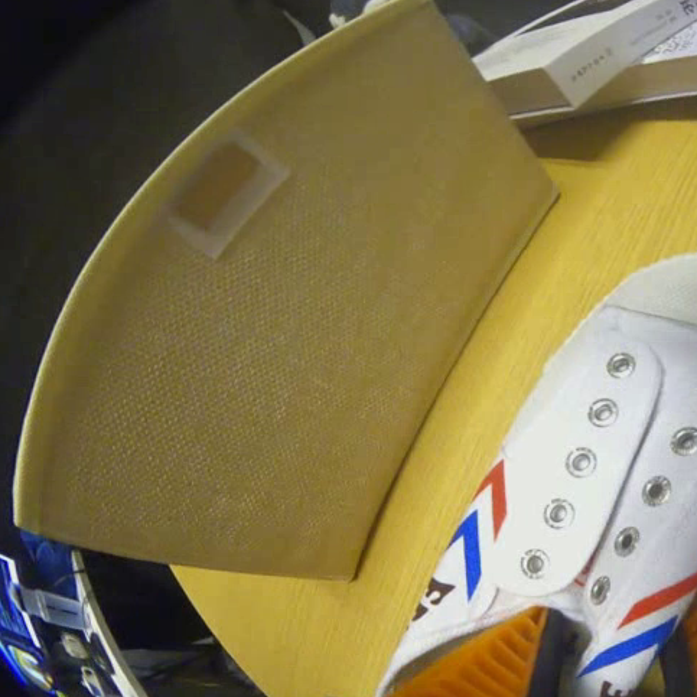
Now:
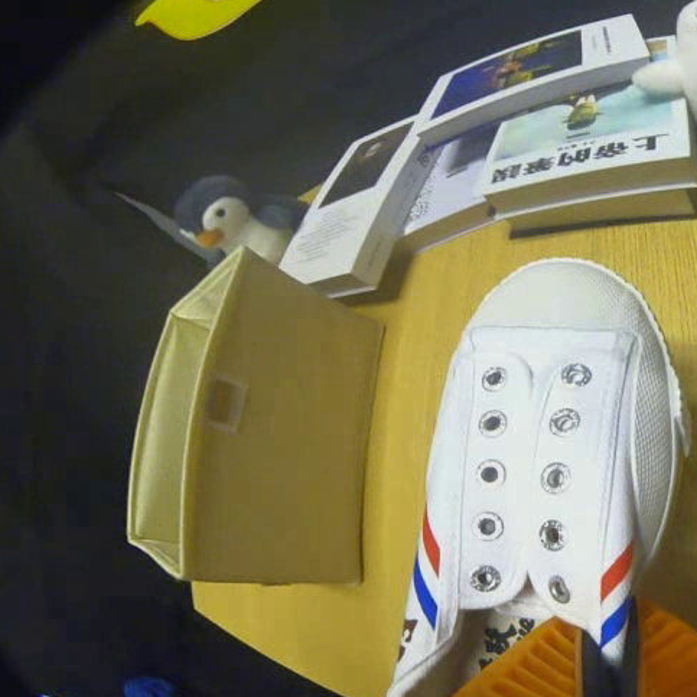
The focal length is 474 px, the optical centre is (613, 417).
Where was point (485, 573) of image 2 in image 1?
moved
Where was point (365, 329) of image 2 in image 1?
[531, 184]
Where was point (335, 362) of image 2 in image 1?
[464, 212]
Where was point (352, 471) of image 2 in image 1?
[405, 403]
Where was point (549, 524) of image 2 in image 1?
moved
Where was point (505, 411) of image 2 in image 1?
moved
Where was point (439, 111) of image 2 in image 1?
out of view
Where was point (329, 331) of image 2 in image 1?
[479, 156]
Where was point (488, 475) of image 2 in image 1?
moved
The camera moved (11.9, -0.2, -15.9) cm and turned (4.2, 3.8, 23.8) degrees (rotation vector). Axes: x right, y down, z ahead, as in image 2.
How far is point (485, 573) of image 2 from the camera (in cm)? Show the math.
Match in image 1: it moved, so can't triangulate
Depth by eye ≈ 12.1 cm
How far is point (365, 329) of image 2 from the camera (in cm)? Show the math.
Match in image 1: (531, 184)
Lens distortion: too large to triangulate
Depth by eye ≈ 39.1 cm
